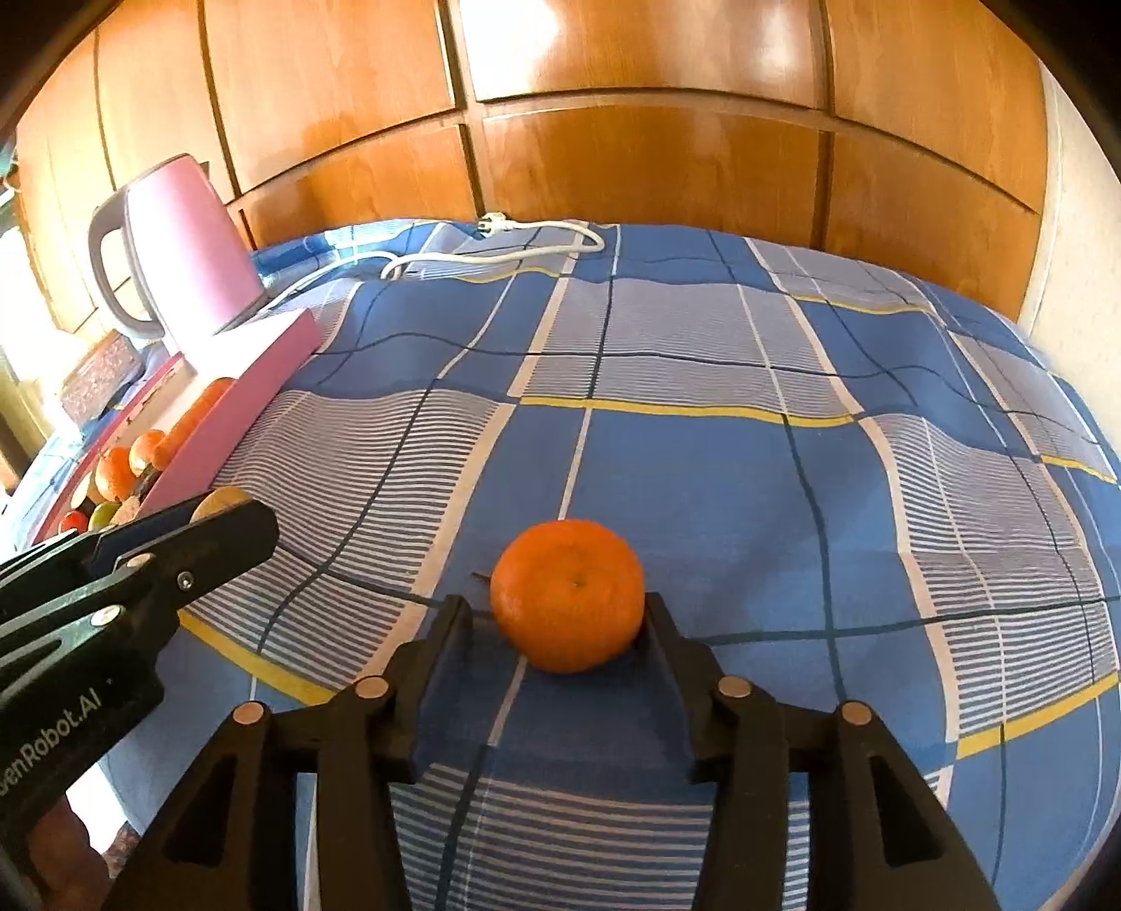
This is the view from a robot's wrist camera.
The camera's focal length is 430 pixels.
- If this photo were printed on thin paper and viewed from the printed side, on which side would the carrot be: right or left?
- left
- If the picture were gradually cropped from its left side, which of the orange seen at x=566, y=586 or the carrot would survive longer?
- the orange
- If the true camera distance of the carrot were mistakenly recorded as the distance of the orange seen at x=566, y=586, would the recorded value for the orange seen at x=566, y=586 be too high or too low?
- too high
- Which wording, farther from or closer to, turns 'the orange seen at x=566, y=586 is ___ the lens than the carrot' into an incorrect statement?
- farther from
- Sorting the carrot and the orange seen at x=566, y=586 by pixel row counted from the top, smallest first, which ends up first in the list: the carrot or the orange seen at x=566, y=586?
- the carrot
